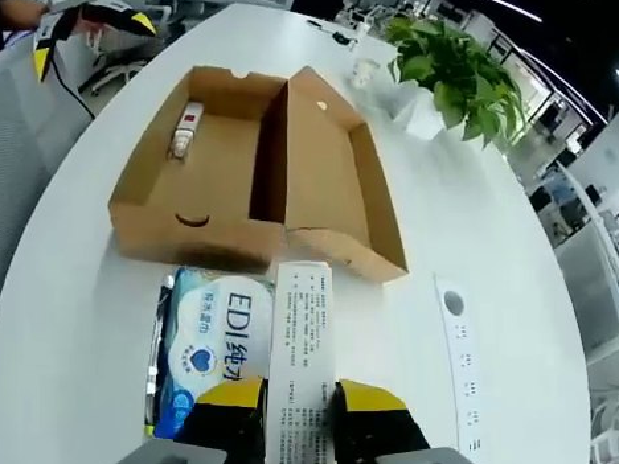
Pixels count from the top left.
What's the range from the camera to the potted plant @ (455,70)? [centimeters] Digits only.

44.5

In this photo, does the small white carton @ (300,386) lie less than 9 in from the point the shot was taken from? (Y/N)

Y

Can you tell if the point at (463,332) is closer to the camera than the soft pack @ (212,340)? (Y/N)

N

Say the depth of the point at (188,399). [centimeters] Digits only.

14.9

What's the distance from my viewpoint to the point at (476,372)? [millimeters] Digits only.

305

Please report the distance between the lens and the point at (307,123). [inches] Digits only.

13.9

